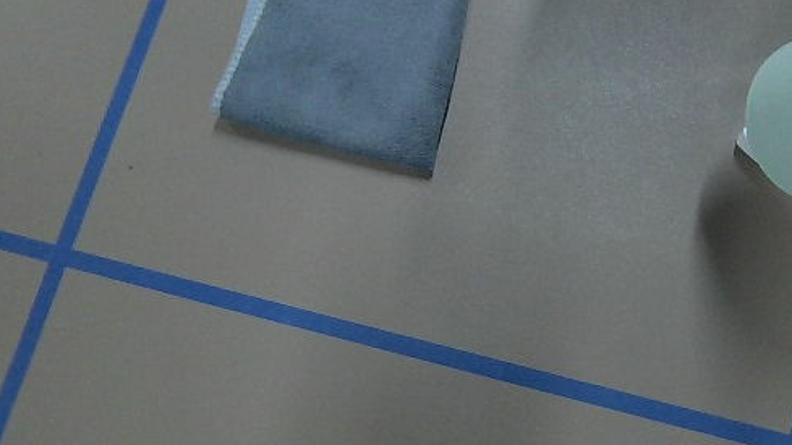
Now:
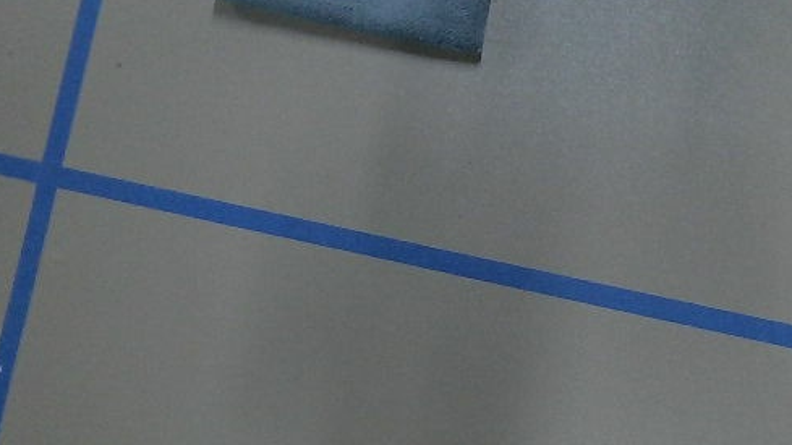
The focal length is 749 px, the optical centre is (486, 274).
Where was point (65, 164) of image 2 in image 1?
[75, 247]
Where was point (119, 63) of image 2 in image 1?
[130, 166]
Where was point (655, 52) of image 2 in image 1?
[575, 177]
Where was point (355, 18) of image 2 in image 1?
[330, 139]
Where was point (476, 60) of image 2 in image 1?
[429, 177]
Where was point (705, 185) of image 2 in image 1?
[615, 286]
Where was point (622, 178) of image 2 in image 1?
[546, 278]
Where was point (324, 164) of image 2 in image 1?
[296, 256]
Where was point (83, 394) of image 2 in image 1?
out of view
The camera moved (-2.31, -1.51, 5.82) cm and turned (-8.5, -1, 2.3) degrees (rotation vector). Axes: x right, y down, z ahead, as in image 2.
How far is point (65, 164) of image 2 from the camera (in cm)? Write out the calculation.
Match in image 1: (75, 247)
Lens distortion: small
With the camera's turn undone = (75, 247) rotated by (8.5, 1, -2.3) degrees = (83, 152)
Shift in x = 83 - 65 = 18 px
Pixels from centre = 83 - 486 = -403 px
Depth = (focal length * move right - pixels from centre * move ahead) / shift = (749 * (-2.31) - (-403) * 5.82) / 18 = (-1730.19 - (-2345.46)) / 18 = 615.27 / 18 = 34.2 cm
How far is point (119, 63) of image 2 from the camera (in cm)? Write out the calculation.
Match in image 1: (130, 166)
Lens distortion: small
With the camera's turn undone = (130, 166) rotated by (8.5, 1, -2.3) degrees = (129, 65)
Shift in x = 129 - 119 = 10 px
Pixels from centre = 129 - 486 = -357 px
Depth = (focal length * move right - pixels from centre * move ahead) / shift = (749 * (-2.31) - (-357) * 5.82) / 10 = (-1730.19 - (-2077.74)) / 10 = 347.55 / 10 = 34.8 cm
